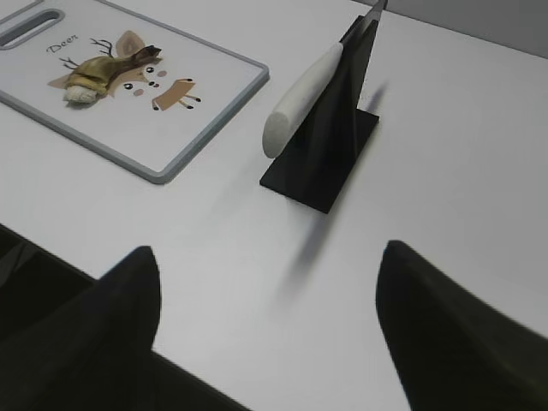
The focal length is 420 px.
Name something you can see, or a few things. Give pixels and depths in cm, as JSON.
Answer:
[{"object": "stand", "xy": [329, 138], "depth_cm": 41.6}]

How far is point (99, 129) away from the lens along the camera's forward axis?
47.0 centimetres

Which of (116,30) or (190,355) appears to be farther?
(116,30)

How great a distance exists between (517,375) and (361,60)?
388 millimetres

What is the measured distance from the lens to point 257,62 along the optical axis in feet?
1.810

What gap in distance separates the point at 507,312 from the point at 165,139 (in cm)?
37.3

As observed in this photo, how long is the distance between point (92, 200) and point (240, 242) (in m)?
0.155

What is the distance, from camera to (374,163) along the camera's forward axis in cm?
46.4

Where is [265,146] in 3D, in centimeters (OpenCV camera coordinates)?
(-0.7, -2.9, 28.3)

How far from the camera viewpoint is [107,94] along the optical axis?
50.4 centimetres

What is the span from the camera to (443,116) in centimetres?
51.4

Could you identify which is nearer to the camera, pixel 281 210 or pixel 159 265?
pixel 159 265

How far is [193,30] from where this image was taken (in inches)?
23.49

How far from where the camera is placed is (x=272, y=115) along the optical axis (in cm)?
28.4

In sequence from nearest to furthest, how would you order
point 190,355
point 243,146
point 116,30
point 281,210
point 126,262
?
point 126,262, point 190,355, point 281,210, point 243,146, point 116,30

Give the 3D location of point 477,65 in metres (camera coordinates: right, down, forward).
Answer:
(0.274, -0.169, 0.577)

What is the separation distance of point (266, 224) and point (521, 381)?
0.353 meters

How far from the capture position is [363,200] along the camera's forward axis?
43.3 cm
